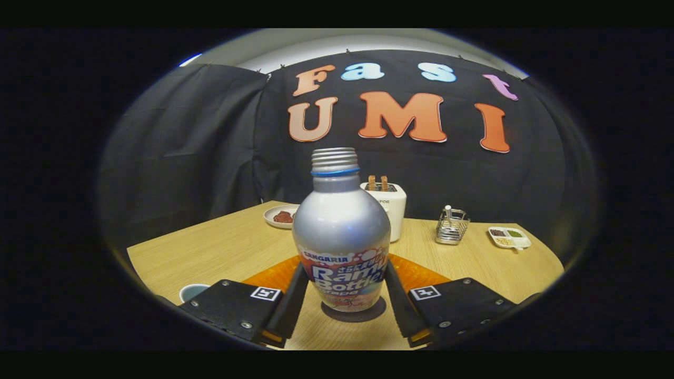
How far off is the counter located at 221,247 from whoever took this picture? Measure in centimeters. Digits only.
35.9
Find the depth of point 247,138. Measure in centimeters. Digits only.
77.1
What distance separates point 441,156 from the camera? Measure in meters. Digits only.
0.625
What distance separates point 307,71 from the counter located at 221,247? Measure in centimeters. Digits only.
105.6
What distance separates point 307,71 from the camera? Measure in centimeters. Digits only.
72.1
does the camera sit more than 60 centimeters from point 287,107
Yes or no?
yes
